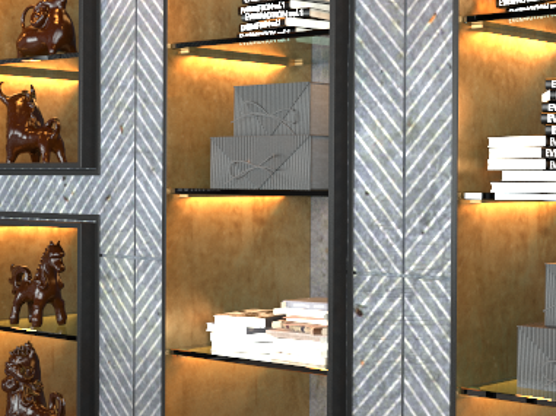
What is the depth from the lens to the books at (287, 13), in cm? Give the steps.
Edge pixels: (239, 14), (330, 12)
True size across the view ≈ 27.2 cm
Size in the image = sqrt((330 - 239)^2 + (14 - 12)^2) = 91 px
Focal length ≈ 1290 px
Depth = focal length * true size / size in the image = 1290 * 27.2 / 91 = 385.6 cm
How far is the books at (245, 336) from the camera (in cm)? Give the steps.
Edge pixels: (209, 337), (273, 337)
True size across the view ≈ 19.7 cm
Size in the image = 273 - 209 = 64 px
Depth = focal length * true size / size in the image = 1290 * 19.7 / 64 = 397.1 cm
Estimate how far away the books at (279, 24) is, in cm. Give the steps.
Edge pixels: (238, 25), (330, 22)
True size across the view ≈ 27.7 cm
Size in the image = sqrt((330 - 238)^2 + (25 - 22)^2) = 92 px
Depth = focal length * true size / size in the image = 1290 * 27.7 / 92 = 388.4 cm
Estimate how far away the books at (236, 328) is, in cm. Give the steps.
Edge pixels: (207, 331), (265, 327)
True size across the view ≈ 18.0 cm
Size in the image = sqrt((265 - 207)^2 + (331 - 327)^2) = 58 px
Depth = focal length * true size / size in the image = 1290 * 18.0 / 58 = 400.3 cm
